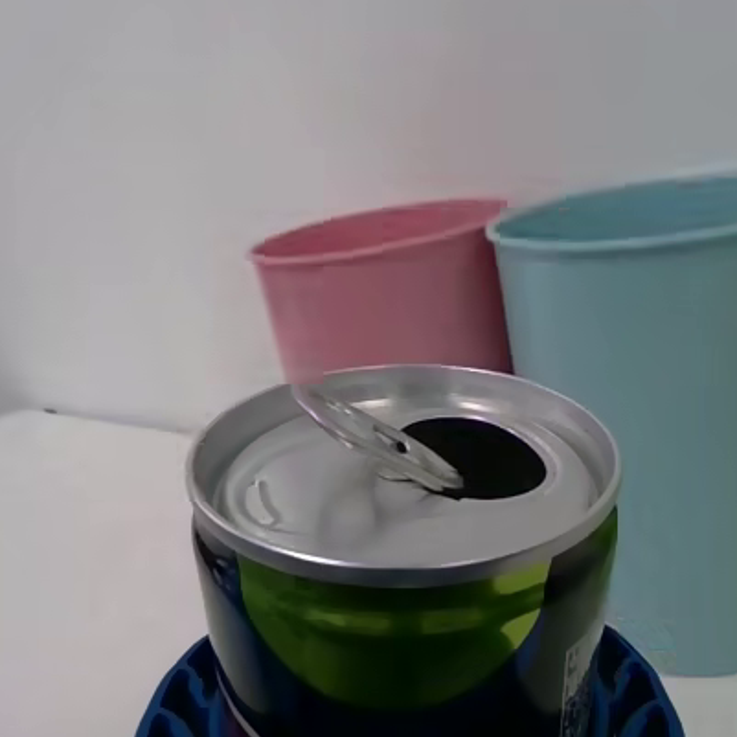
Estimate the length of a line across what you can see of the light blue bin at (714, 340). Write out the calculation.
Physical size ≈ 26.5 cm
Edge pixels: (668, 181), (668, 671)
Apparent size = 671 - 181 = 490 px
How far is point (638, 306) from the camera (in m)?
0.29
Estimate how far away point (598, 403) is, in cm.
32.3
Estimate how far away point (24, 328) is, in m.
0.89
